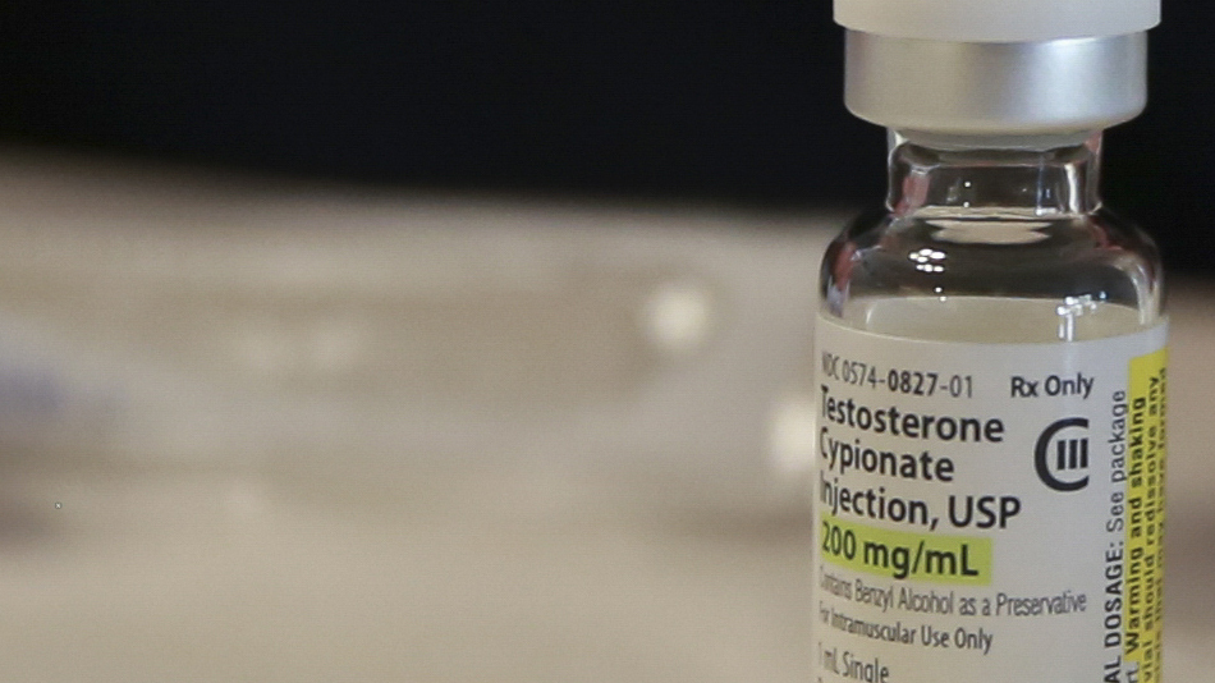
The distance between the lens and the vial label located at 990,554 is 21.7 cm.
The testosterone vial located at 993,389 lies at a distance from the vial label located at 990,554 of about 0.7 cm.
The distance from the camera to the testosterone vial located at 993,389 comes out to 21.5 cm.
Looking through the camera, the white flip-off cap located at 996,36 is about 21.3 cm away.
